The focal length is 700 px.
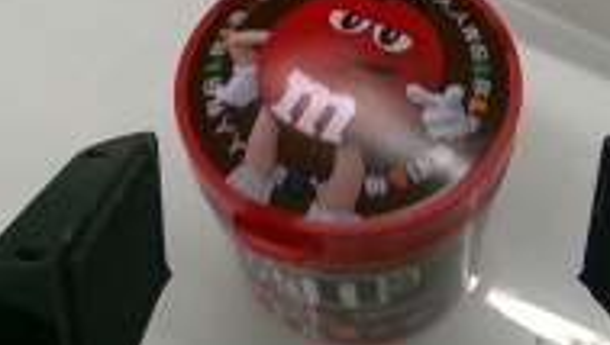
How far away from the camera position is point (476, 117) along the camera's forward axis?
0.12 metres

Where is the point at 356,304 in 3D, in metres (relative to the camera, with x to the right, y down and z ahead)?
(0.011, 0.027, 0.143)

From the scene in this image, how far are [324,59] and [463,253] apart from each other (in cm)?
4.9

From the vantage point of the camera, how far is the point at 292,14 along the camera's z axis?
13.5cm

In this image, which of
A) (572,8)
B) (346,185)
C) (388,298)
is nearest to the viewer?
(346,185)

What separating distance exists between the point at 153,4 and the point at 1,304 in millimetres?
183

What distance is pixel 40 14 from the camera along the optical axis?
24.1 centimetres

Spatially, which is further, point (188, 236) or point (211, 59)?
point (188, 236)

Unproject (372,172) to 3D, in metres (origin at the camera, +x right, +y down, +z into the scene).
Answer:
(0.011, 0.000, 0.118)

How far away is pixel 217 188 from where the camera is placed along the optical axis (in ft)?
0.40

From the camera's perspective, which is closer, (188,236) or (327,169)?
(327,169)

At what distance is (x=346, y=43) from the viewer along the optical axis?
12.9 centimetres

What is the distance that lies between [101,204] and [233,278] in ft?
0.36

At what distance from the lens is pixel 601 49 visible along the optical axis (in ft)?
0.70

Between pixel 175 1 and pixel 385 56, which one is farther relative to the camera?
pixel 175 1

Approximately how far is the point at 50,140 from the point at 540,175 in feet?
0.48

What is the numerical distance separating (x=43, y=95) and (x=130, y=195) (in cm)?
15.2

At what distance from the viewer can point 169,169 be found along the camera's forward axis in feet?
0.69

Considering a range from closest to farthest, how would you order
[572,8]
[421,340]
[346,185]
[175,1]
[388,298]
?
[346,185] < [388,298] < [421,340] < [572,8] < [175,1]

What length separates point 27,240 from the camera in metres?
0.07

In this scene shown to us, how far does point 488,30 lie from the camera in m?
0.13

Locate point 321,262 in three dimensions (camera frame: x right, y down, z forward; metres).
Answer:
(0.003, 0.016, 0.123)
